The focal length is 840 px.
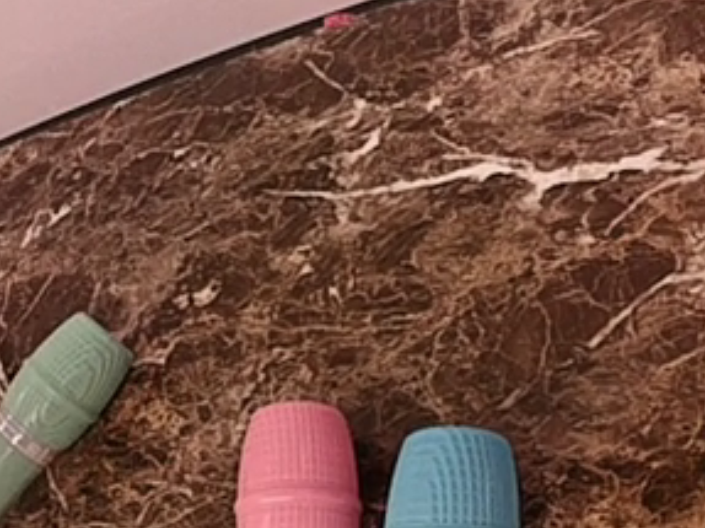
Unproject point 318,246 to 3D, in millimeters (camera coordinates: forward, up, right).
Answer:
(388, 8, -16)

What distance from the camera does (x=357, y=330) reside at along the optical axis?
35.3cm

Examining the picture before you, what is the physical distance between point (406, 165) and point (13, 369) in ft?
0.83

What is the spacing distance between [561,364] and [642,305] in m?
0.04

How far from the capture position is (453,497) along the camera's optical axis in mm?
250

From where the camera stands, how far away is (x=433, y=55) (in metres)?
0.42

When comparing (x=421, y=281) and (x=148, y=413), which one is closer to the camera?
(x=421, y=281)

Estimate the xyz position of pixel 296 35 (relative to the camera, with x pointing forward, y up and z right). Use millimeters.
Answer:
(505, 140, -35)

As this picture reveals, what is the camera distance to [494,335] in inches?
12.62

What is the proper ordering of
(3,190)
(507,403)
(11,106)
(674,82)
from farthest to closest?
(11,106), (3,190), (674,82), (507,403)

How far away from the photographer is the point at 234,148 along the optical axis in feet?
1.49

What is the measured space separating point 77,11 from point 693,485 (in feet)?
1.52

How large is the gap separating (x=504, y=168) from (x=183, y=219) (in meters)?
0.18

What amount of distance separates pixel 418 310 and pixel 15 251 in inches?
11.84

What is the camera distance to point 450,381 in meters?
0.32

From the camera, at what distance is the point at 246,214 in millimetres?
423

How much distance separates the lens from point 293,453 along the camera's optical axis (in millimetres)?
285

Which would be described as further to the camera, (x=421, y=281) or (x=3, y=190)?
(x=3, y=190)

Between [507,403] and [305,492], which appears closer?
[305,492]

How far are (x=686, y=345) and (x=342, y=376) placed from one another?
13.9cm

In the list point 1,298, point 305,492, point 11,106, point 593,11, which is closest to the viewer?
point 305,492

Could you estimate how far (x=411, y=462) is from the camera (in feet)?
0.86

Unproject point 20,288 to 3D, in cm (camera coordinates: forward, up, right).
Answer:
(49.1, -1.5, -20.4)
